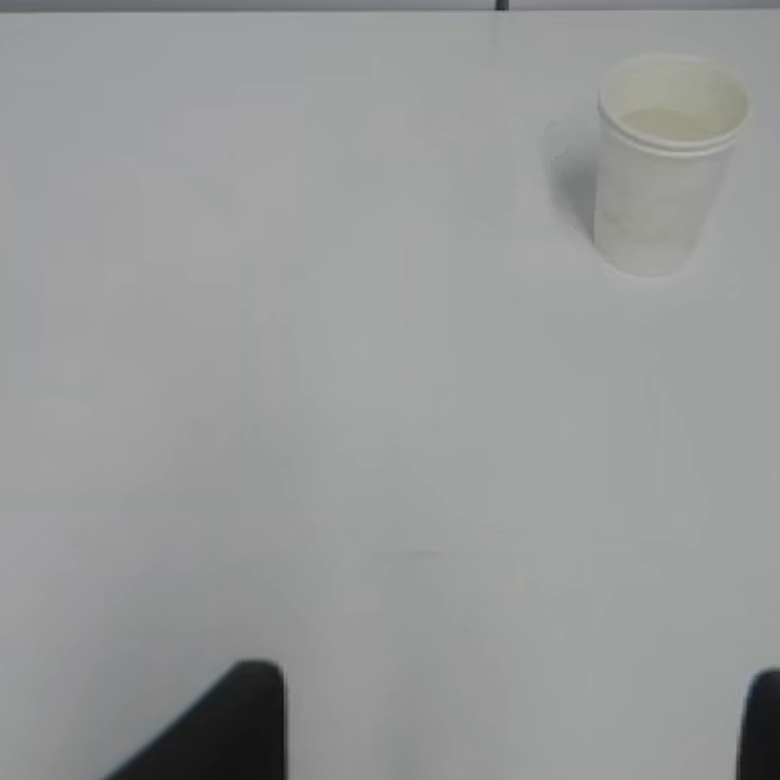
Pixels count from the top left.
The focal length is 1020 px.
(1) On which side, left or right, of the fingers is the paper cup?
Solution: right
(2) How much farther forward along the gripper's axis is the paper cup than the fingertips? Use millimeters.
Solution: 428 millimeters
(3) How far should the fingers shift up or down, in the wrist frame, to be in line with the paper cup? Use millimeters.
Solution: 43 millimeters up
